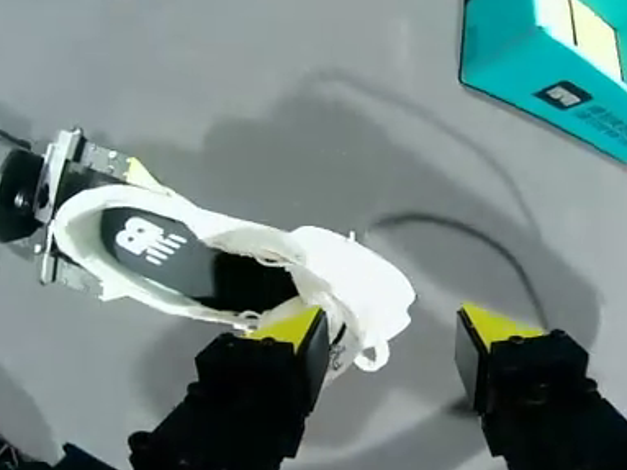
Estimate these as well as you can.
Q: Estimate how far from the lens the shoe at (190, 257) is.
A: 27.9 centimeters, roughly.
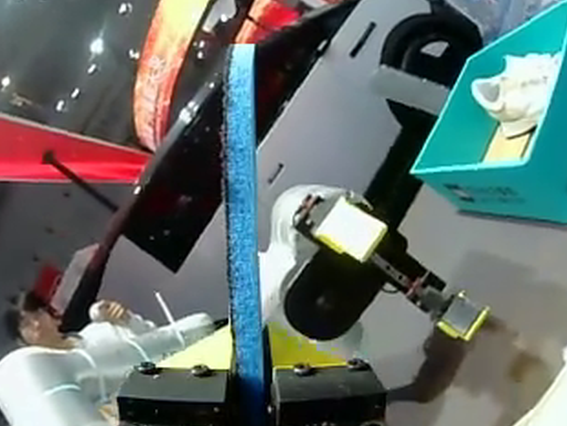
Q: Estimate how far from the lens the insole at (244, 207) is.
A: 9.7 centimeters, roughly.
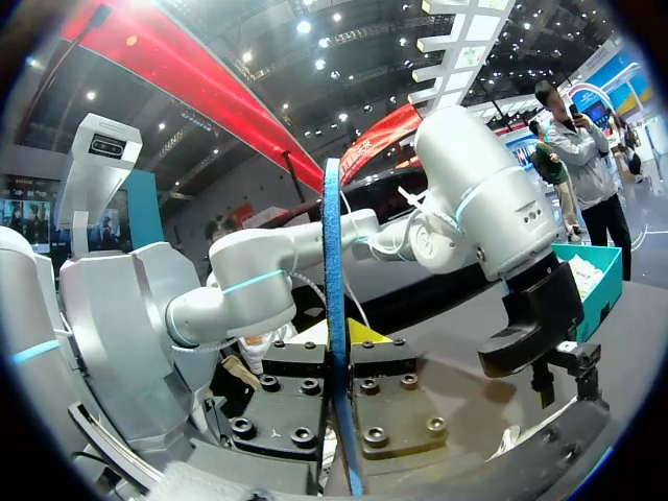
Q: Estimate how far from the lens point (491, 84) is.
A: 472.8 centimeters, roughly.
